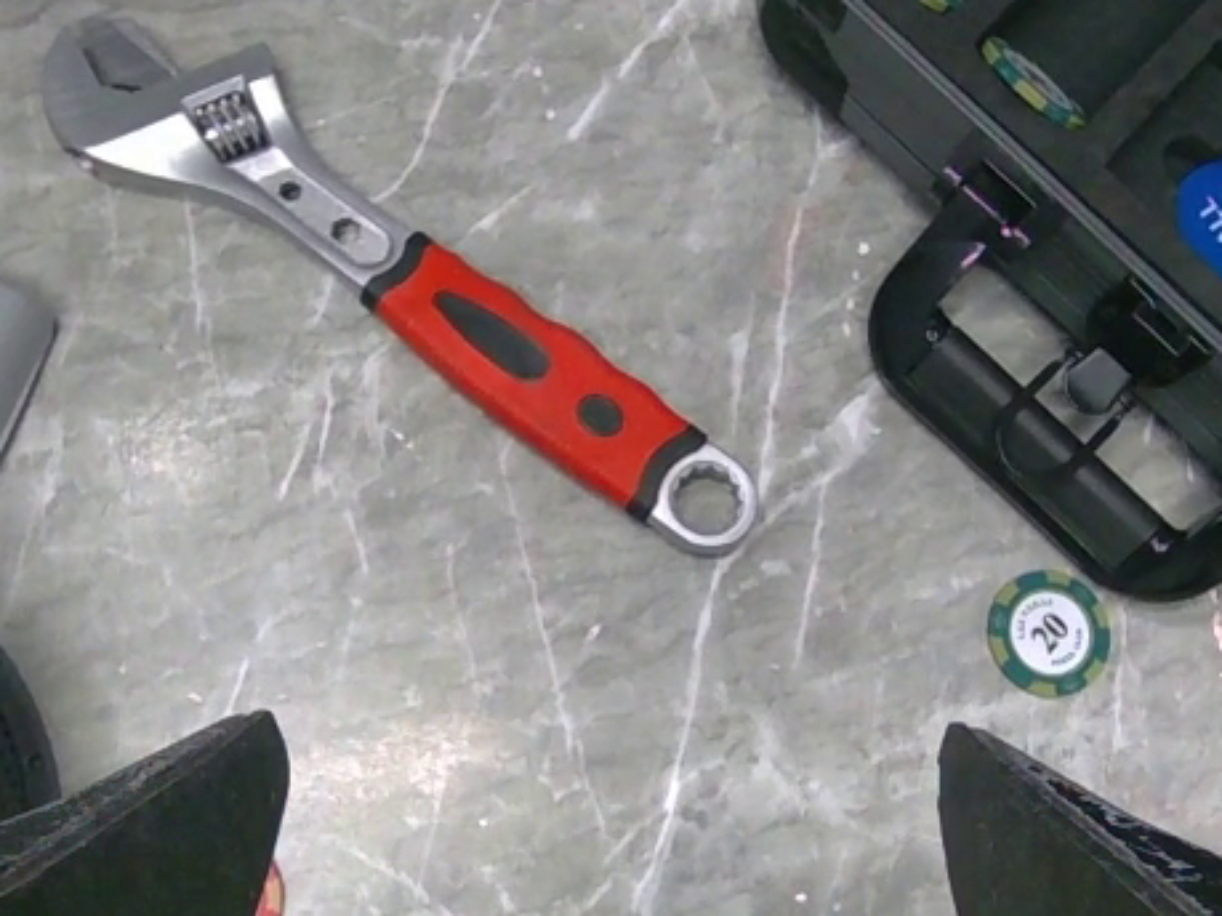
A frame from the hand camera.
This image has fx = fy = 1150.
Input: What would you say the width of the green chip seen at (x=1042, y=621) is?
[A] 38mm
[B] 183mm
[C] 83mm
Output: A
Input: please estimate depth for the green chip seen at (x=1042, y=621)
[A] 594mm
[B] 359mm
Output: B
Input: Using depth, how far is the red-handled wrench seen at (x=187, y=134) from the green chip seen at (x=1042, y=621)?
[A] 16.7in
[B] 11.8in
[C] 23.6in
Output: B
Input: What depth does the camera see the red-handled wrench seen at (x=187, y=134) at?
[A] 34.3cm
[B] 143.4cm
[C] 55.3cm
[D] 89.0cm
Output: A
